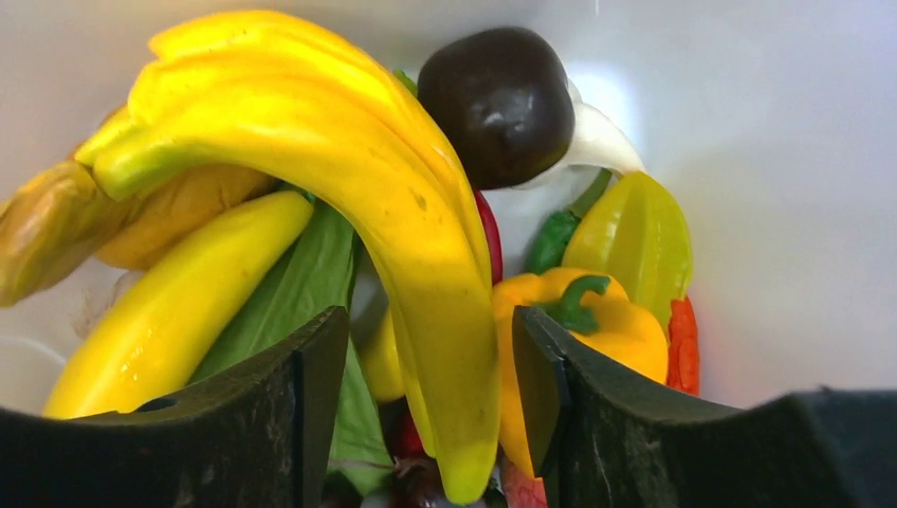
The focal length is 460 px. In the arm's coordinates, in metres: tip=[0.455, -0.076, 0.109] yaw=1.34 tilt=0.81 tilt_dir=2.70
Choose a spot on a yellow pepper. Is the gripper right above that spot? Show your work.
Yellow pepper: at (581, 296)
Going straight down, the gripper lands at: (430, 313)
Gap right in the image ≈ 0.062 m
Gap up in the image ≈ 0.000 m
Image right, in the arm's axes = (cos(yaw), sin(yaw)) = (cos(1.34), sin(1.34)) = (0.229, 0.973)
Image up, in the arm's axes = (-sin(yaw), cos(yaw)) = (-0.973, 0.229)
Move = gap right × image right + gap up × image up = 0.062 × (0.229, 0.973) + 0.000 × (-0.973, 0.229) = (0.014, 0.060) m
Target = tip + move = (0.455, -0.076) + (0.014, 0.060) = (0.469, -0.016) m
Length of the move = √(0.014² + 0.060²) = 0.062 m
Lined up (within 0.02 m)? 0.062 ≥ 0.02, so no
